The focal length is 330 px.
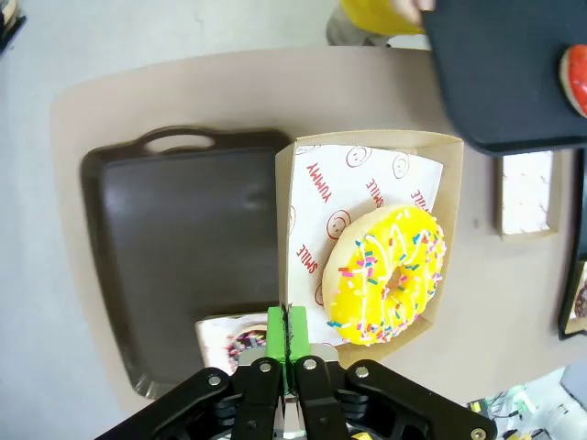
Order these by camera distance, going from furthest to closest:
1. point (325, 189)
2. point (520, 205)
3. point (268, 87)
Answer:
1. point (520, 205)
2. point (268, 87)
3. point (325, 189)

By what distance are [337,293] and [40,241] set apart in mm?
1645

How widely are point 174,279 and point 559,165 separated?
619mm

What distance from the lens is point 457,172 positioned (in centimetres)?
18.6

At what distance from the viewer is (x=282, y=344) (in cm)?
12.1

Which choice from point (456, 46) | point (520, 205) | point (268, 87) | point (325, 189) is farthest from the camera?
point (520, 205)

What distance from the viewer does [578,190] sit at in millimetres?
422

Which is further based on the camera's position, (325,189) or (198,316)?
(198,316)

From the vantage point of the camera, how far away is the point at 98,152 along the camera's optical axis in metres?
0.369

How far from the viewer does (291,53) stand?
373 millimetres

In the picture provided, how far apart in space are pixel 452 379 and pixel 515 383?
0.591ft

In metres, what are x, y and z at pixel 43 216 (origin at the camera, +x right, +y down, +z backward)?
(-1.158, -0.034, -1.235)

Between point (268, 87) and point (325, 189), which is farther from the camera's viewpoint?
point (268, 87)

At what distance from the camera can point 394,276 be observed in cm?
18.7

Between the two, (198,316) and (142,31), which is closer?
(198,316)

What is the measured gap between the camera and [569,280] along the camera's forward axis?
1.471ft

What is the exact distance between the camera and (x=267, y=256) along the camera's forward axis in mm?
423

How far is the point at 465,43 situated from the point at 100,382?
198.8cm

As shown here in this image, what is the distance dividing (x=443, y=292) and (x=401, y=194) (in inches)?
13.65

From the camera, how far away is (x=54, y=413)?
4.950 feet

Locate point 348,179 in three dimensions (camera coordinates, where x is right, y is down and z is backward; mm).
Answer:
(26, -21, -151)

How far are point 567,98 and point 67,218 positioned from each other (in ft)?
2.209

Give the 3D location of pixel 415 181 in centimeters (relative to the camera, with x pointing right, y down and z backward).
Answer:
(6.7, -2.3, -17.2)
